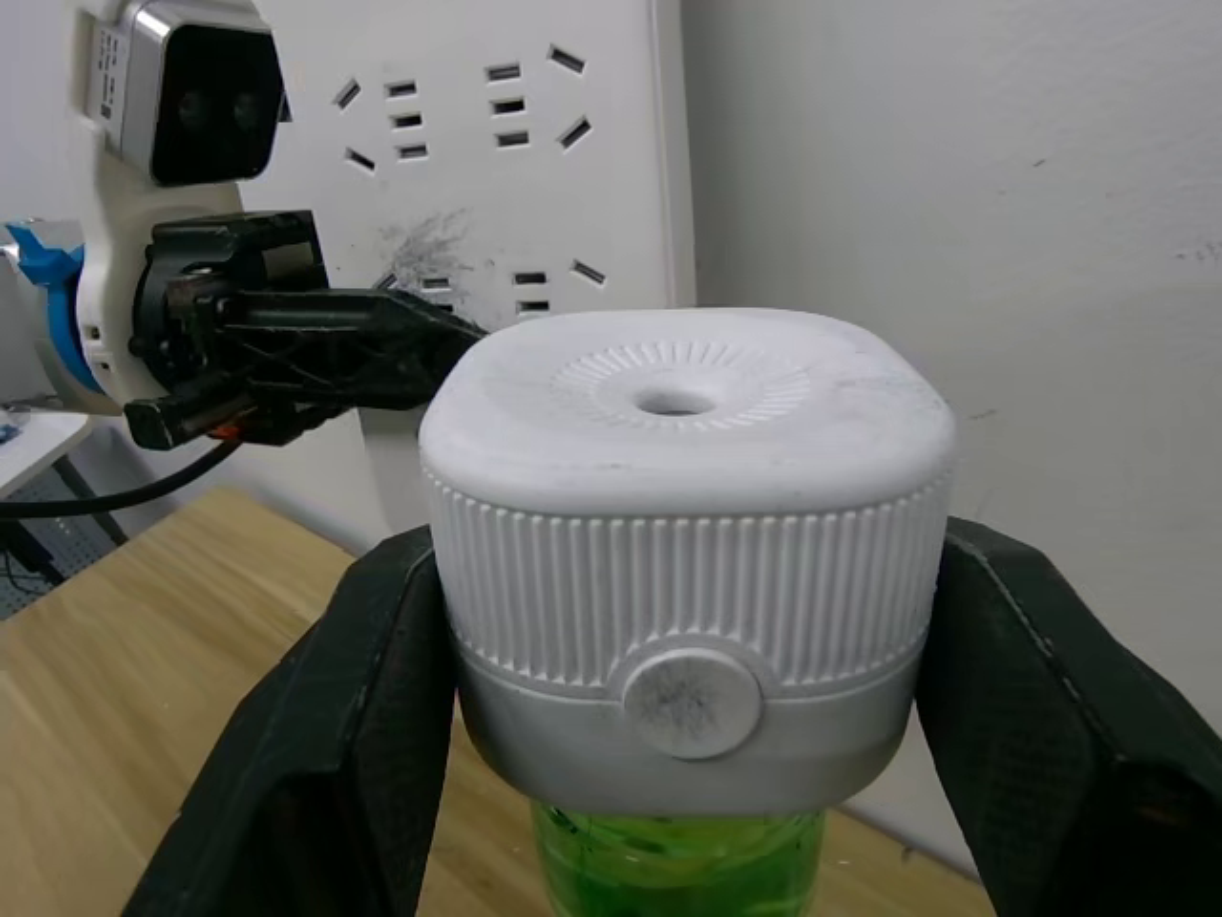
[request] Determine whether the mosquito repellent heater is narrower than 0.025 meters.
[reply] Nope
[request] Measure the mosquito repellent heater to the green liquid bottle, straight line. Report lengths in m.
[reply] 0.041 meters
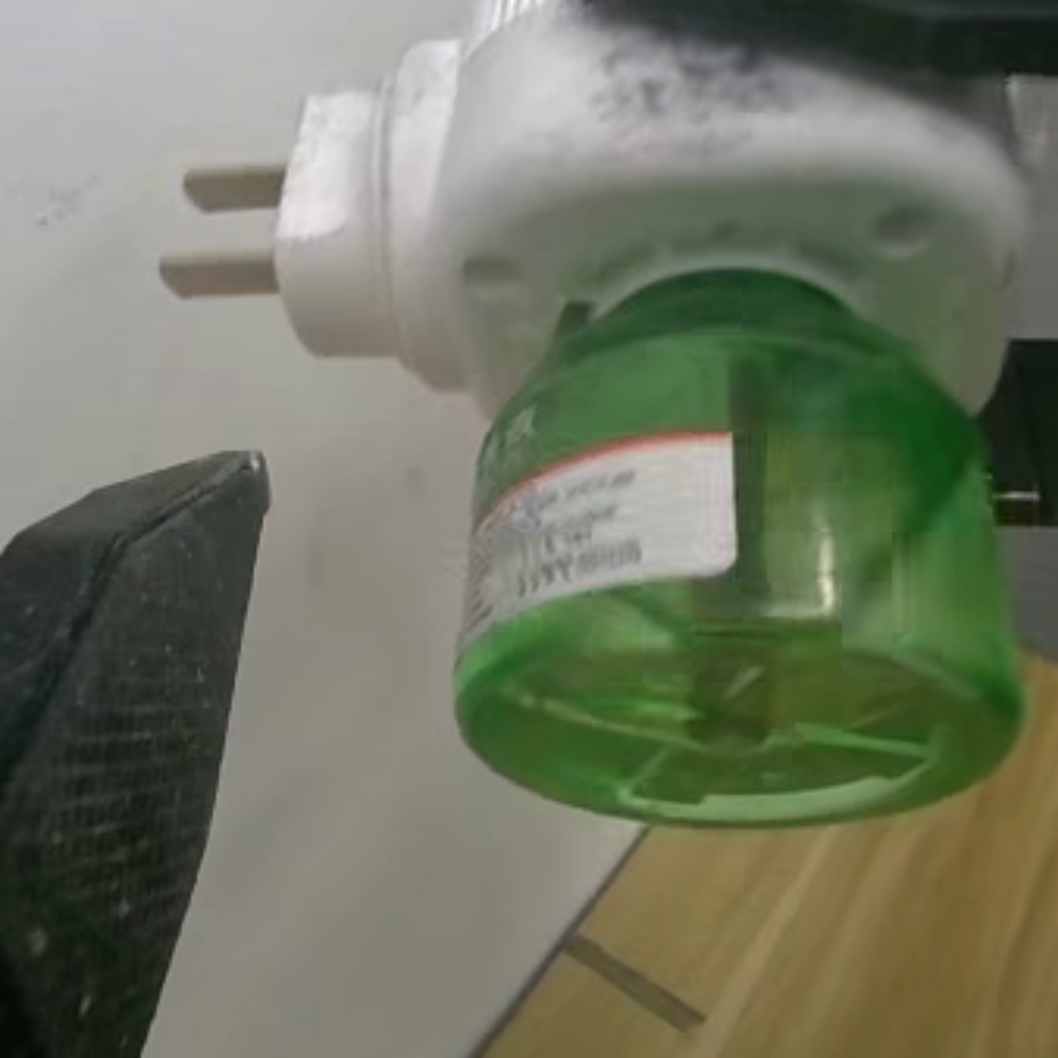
[request] Determine whether the green liquid bottle is narrower than 0.02 meters.
[reply] Nope
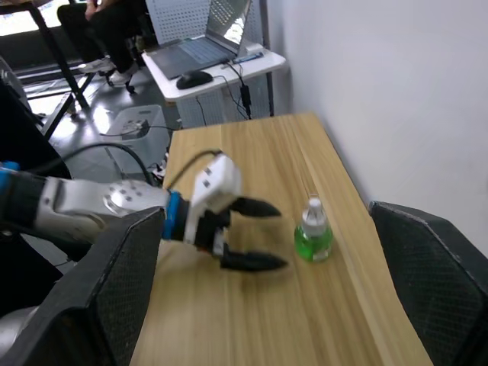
[request] Determine whether the bottle is narrower than 0.1 meters.
[reply] Yep
